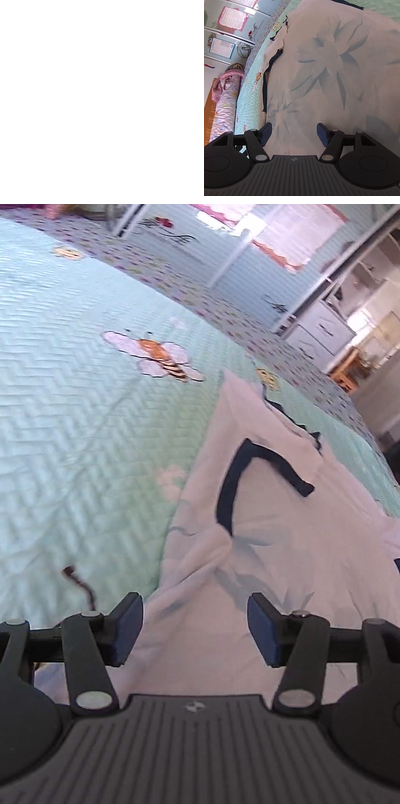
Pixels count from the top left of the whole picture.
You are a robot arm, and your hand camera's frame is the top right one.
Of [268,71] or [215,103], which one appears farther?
[215,103]

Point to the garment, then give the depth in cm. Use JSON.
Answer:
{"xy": [340, 67], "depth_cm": 16.3}

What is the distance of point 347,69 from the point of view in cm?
15.2

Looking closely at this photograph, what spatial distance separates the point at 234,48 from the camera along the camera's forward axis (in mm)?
2125

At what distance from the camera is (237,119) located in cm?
92.9

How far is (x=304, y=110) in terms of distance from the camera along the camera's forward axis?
0.21m

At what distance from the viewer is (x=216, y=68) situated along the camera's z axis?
1.98m

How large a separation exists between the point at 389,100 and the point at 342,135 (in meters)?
0.07

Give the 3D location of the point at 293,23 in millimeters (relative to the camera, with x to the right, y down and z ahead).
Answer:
(-29, -299, 378)

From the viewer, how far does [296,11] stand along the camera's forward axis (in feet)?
1.30

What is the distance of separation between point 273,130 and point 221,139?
0.751 ft

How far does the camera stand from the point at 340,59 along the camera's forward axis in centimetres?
16.5

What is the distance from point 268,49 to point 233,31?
214.5 cm

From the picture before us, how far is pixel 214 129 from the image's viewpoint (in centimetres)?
93.3

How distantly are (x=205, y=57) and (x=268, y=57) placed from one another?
9.071 feet

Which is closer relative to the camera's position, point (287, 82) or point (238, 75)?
point (287, 82)

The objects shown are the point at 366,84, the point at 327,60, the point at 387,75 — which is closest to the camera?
the point at 387,75

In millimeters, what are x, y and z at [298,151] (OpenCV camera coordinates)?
(-5, 96, 188)
